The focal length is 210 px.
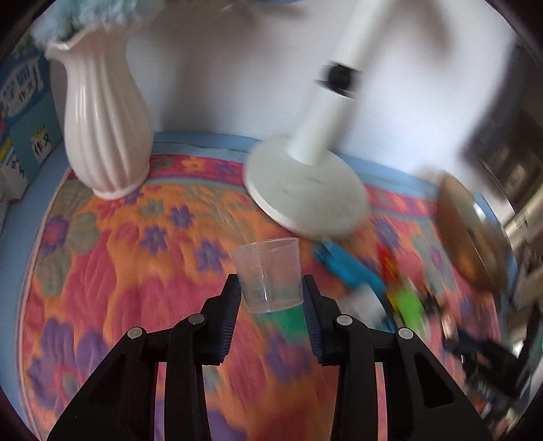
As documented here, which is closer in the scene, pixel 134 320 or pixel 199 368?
pixel 199 368

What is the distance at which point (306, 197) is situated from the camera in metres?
0.215

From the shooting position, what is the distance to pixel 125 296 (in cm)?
12.4

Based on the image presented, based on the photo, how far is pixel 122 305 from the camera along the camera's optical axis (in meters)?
0.119

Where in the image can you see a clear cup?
(268, 274)

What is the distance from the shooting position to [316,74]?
0.228 meters

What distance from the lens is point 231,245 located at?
177 mm

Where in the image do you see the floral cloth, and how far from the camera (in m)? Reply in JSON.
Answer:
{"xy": [136, 271], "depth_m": 0.138}

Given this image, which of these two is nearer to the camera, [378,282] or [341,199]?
[378,282]

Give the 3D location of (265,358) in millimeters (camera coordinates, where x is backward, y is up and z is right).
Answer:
(-130, -96, -2)

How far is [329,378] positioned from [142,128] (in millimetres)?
277

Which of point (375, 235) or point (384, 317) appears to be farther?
point (375, 235)

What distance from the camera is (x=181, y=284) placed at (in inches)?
5.71

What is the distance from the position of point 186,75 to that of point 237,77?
69mm

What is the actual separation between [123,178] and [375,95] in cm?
36.3

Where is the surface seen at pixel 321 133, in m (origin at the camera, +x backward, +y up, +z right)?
(-0.217, 0.106, 0.060)

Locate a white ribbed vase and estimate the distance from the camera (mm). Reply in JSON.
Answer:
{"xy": [106, 132], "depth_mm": 117}

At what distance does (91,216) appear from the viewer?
0.148 m

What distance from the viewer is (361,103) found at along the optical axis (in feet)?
0.879

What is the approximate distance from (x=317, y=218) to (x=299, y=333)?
111 millimetres
